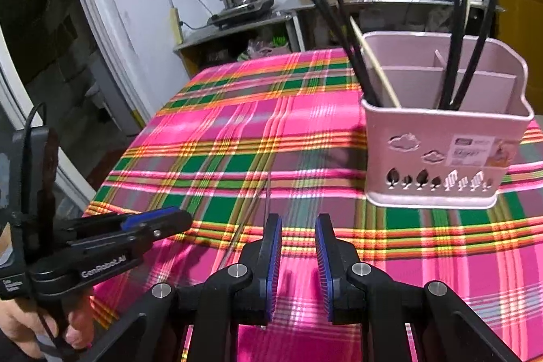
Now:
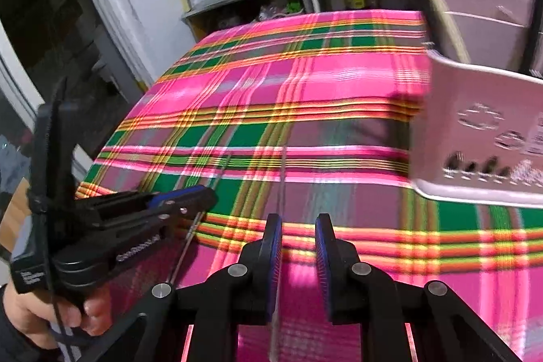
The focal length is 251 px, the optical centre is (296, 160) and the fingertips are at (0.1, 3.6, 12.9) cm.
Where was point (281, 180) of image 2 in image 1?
[267, 196]
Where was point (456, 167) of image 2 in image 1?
[397, 180]
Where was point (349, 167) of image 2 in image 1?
[318, 185]
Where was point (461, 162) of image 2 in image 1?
[399, 176]
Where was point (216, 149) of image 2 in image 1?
[215, 174]
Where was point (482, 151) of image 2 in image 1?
[413, 167]
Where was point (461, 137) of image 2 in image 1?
[394, 158]
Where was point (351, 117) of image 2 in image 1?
[321, 147]
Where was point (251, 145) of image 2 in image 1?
[243, 170]
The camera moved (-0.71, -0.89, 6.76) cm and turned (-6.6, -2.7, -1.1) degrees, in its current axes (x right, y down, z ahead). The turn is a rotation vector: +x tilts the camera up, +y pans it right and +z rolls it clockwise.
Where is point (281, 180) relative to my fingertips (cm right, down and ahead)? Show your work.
In image 1: (267, 196)
Lens distortion: too large to triangulate
Estimated depth: about 21.4 cm
Right of the camera = (x - centre x) * depth / focal length = (281 - 296) * 21.4 / 251 = -1.3 cm
Down from the camera = (y - centre y) * depth / focal length = (180 - 160) * 21.4 / 251 = 1.7 cm
Offset = (right, down, depth) - fingertips = (-1.3, 1.7, 21.4) - (0.1, 3.6, 12.9) = (-1.4, -1.9, 8.5) cm
Between the fingers? no
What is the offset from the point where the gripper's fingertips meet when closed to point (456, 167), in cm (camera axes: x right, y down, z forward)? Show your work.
In image 1: (397, 180)
Lens distortion: too large to triangulate
Estimated depth: about 14.3 cm
Right of the camera: about 10.8 cm
Down from the camera: about 0.5 cm
Offset = (right, down, depth) - fingertips = (10.8, 0.5, 14.3) - (0.1, 3.6, 12.9) = (10.7, -3.1, 1.4) cm
Between the fingers? no
